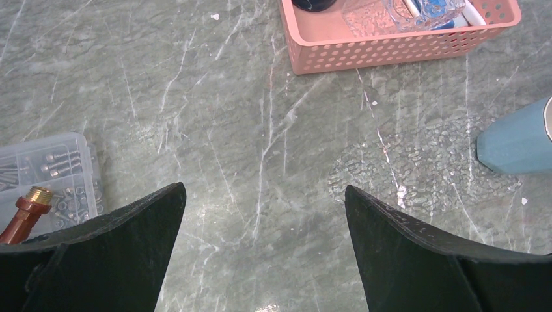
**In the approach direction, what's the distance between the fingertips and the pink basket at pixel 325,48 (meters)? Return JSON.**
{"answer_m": 0.222}

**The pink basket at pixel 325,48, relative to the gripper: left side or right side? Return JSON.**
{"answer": "right"}

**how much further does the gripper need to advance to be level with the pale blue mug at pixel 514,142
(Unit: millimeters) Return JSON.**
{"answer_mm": 142}

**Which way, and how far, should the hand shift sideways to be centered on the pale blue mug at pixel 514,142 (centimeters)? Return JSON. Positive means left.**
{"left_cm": -28.5}

